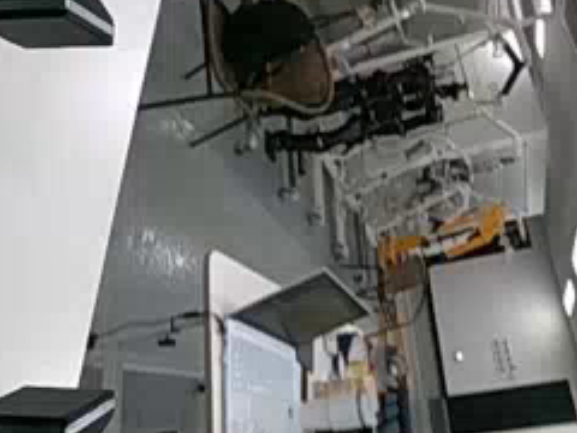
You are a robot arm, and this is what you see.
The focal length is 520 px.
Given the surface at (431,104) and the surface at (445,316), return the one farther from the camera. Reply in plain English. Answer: The surface at (445,316) is the more distant one.
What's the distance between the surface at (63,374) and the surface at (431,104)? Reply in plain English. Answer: Just about 2.96 m.
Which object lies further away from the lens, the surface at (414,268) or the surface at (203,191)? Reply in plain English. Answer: That's the surface at (414,268).
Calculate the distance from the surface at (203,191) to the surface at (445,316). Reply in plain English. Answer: Looks like 6.56 m.
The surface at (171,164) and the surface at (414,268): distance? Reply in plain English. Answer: About 2.66 m, straight-line.
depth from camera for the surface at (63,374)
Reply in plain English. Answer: 0.55 m, roughly.
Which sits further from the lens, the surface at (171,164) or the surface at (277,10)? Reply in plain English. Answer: The surface at (171,164).
